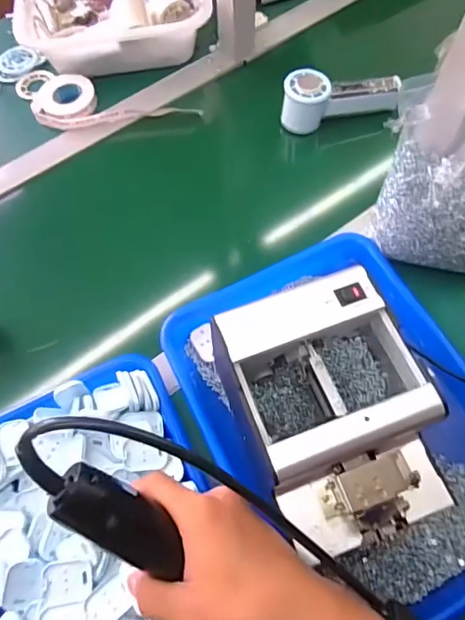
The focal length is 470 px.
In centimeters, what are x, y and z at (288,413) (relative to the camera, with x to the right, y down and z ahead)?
(4.6, 8.7, 40.3)

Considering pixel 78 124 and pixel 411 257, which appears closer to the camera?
pixel 411 257

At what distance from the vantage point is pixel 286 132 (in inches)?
24.86

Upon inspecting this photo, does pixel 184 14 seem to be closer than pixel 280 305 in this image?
No

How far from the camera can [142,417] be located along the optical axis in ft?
1.457

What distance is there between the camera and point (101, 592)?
0.384 m

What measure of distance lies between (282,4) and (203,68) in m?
0.194

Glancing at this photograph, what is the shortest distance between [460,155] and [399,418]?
25.9 centimetres

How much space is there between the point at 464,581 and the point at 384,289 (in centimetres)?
26.0

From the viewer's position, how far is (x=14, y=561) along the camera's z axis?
392 millimetres

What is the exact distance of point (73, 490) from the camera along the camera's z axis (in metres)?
0.278

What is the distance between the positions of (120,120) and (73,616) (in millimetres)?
554

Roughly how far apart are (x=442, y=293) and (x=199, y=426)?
293 millimetres

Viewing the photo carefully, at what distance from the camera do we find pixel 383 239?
0.497 metres

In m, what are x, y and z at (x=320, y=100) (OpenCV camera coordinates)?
(0.108, -0.257, 0.569)

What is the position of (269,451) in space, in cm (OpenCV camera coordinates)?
(2.3, 9.1, 31.0)

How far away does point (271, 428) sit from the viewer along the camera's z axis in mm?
398

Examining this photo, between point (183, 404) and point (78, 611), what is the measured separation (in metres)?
0.182

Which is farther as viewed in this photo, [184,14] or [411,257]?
[184,14]

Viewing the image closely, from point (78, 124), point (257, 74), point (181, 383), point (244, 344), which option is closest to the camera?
point (244, 344)

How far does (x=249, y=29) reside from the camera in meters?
0.624

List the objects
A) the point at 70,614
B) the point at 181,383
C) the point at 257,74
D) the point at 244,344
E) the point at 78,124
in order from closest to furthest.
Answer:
the point at 244,344
the point at 70,614
the point at 181,383
the point at 78,124
the point at 257,74

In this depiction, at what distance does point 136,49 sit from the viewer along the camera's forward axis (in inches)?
24.24
